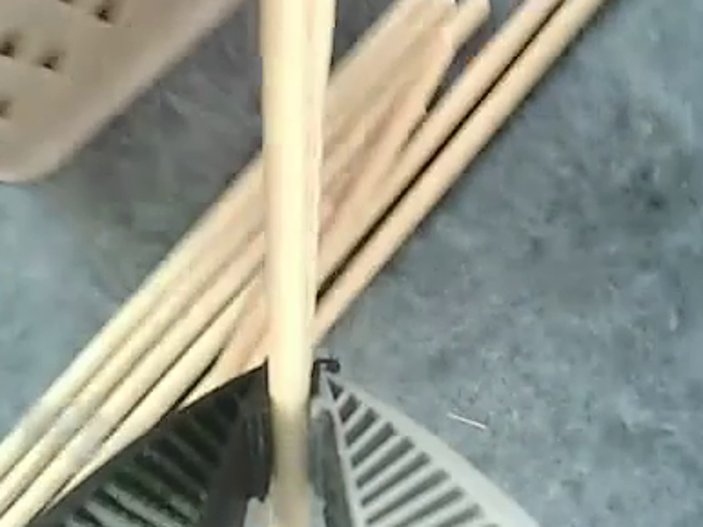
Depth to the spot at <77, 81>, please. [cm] Around 17.6 cm.
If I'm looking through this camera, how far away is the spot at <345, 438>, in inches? Around 4.5 in.
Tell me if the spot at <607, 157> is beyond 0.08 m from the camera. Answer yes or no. Yes
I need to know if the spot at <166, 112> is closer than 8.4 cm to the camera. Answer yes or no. No
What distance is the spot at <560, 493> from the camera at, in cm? Estimated at 18.6 cm.
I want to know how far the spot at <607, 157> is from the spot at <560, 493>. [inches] Best guess: 2.9 in.
